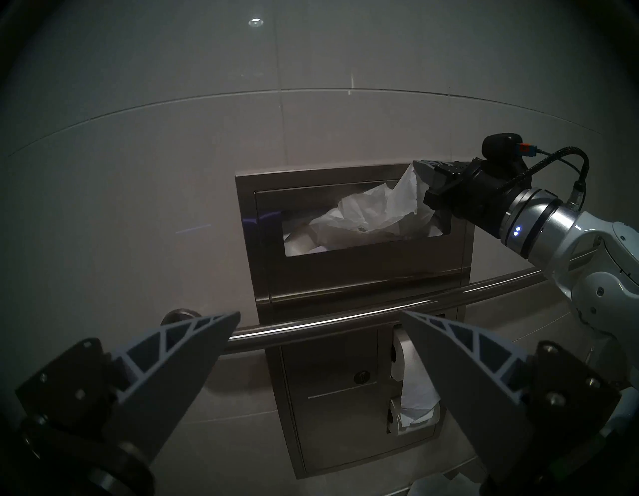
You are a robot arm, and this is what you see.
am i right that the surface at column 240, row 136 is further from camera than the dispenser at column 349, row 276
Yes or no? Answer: no
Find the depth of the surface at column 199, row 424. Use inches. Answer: Maybe 18.1 inches.
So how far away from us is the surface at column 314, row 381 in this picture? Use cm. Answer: The surface at column 314, row 381 sits about 47.3 centimetres away.
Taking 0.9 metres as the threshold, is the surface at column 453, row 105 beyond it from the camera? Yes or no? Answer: no
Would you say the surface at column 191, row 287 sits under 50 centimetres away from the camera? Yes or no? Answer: yes
